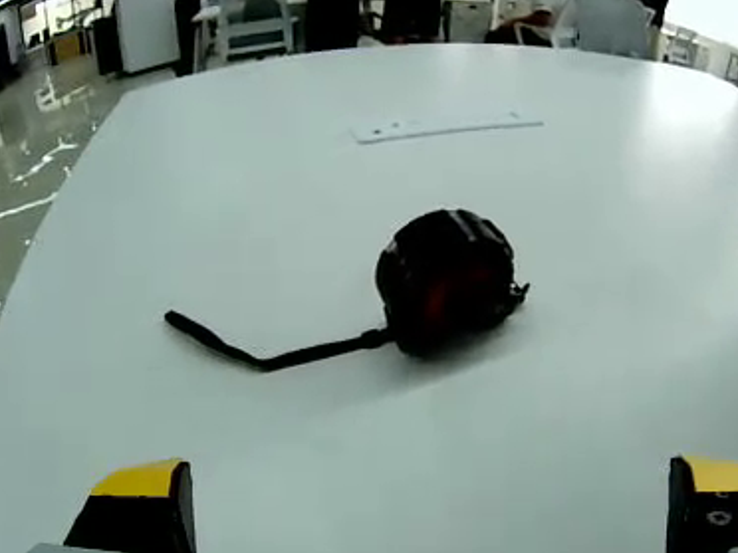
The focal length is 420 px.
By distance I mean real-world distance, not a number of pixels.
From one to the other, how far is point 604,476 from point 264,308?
0.252 meters

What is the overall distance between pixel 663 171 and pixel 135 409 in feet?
2.113

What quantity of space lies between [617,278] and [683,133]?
0.530 meters

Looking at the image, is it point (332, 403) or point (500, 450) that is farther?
point (332, 403)

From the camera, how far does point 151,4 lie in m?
3.763

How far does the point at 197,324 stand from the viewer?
0.292m

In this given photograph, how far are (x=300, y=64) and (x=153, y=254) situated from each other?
2.102 feet

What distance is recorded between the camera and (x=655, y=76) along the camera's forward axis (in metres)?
0.935

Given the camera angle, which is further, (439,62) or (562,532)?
(439,62)

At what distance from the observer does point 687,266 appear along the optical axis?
319mm

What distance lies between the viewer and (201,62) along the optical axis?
3080 millimetres

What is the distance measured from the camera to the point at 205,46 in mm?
3040

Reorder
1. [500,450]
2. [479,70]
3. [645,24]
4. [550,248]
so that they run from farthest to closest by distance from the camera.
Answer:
[645,24] > [479,70] > [550,248] > [500,450]

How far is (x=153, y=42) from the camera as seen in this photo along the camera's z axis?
13.286 feet

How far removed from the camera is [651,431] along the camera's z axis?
20.8cm

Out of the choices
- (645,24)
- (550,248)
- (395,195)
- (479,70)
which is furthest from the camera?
(645,24)

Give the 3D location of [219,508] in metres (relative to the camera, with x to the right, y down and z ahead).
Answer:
(-0.088, 0.126, 0.197)

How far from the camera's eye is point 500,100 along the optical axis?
64.1cm

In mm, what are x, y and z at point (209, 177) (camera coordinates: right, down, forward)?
(-188, -110, 457)

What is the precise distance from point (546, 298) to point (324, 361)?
171mm

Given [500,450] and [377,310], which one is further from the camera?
[377,310]

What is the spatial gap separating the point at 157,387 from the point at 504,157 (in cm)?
43.5

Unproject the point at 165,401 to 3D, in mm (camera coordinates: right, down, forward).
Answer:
(-137, 81, 248)
